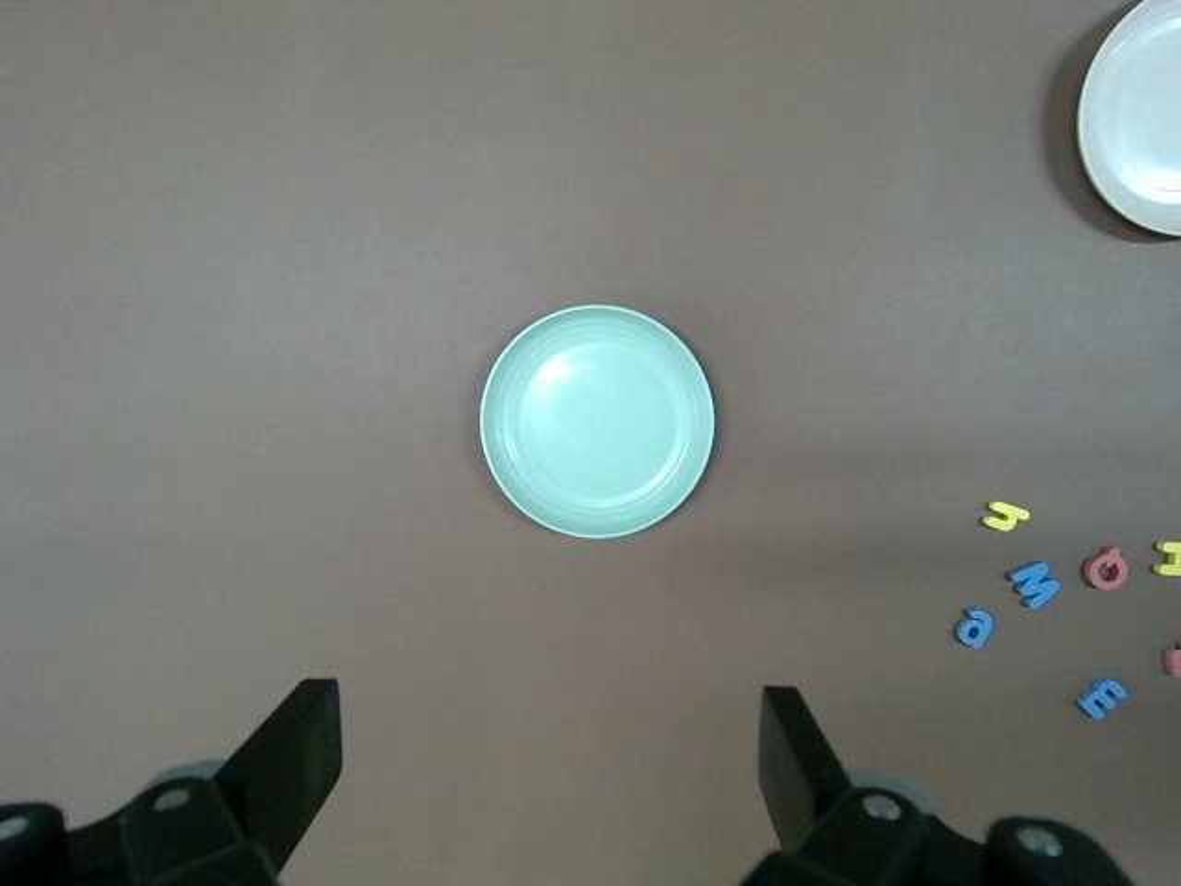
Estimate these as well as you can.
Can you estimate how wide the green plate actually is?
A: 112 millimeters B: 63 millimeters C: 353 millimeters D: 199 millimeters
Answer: D
